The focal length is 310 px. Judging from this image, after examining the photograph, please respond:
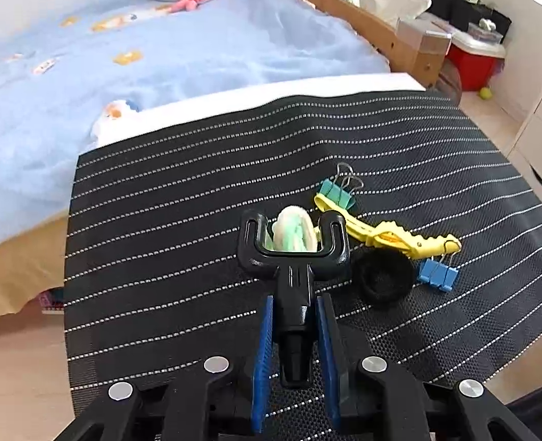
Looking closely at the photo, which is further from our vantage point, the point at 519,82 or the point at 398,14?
the point at 519,82

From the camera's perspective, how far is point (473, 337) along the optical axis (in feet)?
0.539

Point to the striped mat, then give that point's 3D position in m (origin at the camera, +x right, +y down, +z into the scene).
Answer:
(170, 240), at (-0.071, 0.013, 0.211)

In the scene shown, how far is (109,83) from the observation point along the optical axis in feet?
1.564

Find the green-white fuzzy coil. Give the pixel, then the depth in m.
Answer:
[292, 232], 0.175 m

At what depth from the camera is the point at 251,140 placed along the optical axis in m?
0.272

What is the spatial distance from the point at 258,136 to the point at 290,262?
17.5cm

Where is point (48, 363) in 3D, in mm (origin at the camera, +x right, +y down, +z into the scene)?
(-562, 344, 573)

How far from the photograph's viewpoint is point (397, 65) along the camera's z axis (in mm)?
412

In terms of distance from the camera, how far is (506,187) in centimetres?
24.2

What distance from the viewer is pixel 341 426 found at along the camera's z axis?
6.4 centimetres

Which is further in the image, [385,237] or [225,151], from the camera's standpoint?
[225,151]

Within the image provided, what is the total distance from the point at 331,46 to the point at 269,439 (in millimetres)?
521

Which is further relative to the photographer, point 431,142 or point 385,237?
point 431,142

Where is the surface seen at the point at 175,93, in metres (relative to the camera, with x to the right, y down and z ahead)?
(-0.141, -0.184, 0.414)

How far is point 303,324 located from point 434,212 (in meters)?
0.169

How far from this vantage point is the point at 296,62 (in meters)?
0.420

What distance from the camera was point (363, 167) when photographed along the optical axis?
0.823 ft

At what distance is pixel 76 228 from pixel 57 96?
1.497ft
